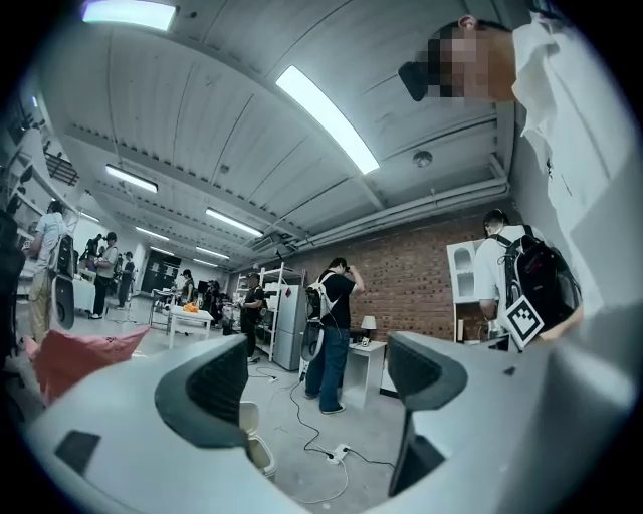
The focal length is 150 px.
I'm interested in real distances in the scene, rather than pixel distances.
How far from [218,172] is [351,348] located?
3195mm

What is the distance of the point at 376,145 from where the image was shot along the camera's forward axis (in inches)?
57.13

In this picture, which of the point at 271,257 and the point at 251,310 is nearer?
the point at 251,310

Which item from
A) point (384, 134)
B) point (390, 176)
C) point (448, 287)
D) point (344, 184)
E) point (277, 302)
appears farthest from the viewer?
point (277, 302)

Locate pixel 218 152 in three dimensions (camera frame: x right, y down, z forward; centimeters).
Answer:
(-140.0, -149.5, 161.4)

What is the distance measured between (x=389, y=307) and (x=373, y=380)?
102.5cm

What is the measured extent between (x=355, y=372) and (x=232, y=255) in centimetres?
556.6

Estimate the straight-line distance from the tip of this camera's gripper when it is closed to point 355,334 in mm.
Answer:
2191

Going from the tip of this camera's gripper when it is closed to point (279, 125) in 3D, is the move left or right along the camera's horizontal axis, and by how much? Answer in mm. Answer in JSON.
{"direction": "left", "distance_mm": 447}

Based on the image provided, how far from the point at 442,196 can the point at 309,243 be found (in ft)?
8.383

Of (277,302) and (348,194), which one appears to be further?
(277,302)

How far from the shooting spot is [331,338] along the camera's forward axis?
148.5 centimetres

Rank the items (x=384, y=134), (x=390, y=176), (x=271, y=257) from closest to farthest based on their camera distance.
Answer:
(x=384, y=134) → (x=390, y=176) → (x=271, y=257)

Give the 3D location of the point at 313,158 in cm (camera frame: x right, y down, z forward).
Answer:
(-6.9, -130.8, 174.1)

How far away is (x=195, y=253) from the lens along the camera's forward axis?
16.399 ft

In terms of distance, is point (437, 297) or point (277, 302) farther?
point (277, 302)

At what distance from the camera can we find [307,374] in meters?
1.592

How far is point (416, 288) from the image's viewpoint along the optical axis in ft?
6.118

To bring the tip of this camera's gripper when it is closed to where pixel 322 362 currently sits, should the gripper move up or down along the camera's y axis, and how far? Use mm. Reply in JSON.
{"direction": "down", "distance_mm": 1178}

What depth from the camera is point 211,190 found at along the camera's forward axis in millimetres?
2179

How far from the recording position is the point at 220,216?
8.187 feet

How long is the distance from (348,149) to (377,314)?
7.155 feet

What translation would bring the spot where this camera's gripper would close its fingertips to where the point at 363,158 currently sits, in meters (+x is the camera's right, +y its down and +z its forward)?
(0.420, -1.045, 1.180)

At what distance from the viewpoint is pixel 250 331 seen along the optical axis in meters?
2.500

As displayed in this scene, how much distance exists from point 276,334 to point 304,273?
1.479m

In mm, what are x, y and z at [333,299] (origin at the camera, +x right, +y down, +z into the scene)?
(146, 433, 1585)

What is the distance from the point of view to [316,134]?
1.252 metres
